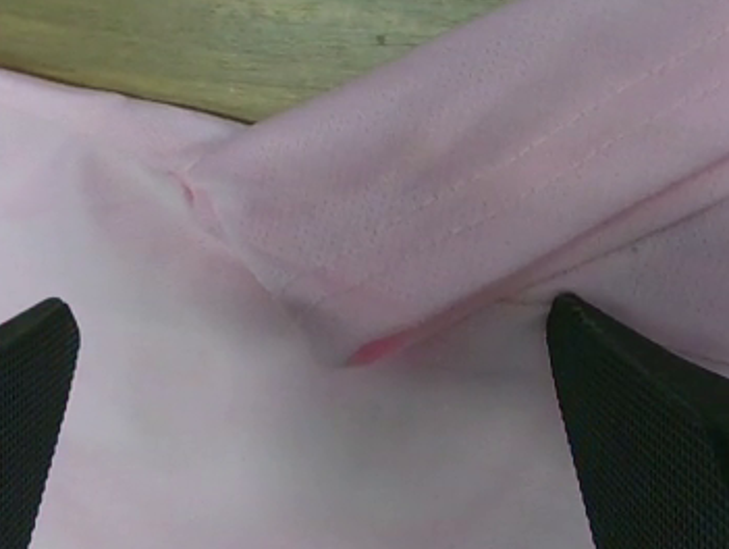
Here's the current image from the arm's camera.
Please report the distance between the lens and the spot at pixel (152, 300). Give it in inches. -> 7.5
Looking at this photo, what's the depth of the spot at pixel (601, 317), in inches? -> 5.2
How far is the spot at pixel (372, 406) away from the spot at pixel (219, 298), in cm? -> 4.2
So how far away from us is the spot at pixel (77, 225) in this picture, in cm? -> 19.4
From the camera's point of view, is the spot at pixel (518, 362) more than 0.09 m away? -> yes
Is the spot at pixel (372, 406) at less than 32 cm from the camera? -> yes
